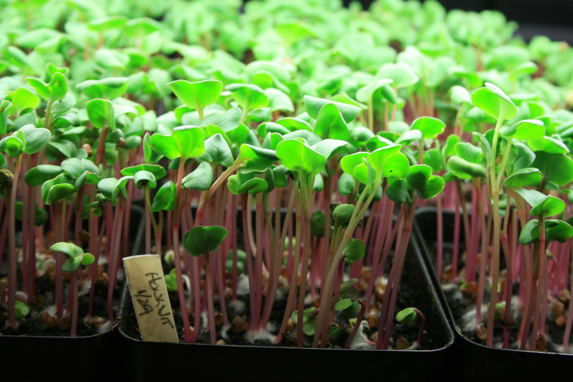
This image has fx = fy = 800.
- Jaw opening for the plant label in millimeters? Roughly is fine. Spell it out.
- Fourteen millimetres
- What distance is the black plastic tray at pixel (x=295, y=357) from the camera at in millimeters? Roughly is fine. Spell it out.
- Three hundred eight millimetres
- Is the small green leaf at pixel (x=180, y=143) or the black plastic tray at pixel (x=295, y=357) the larger object?
- The black plastic tray
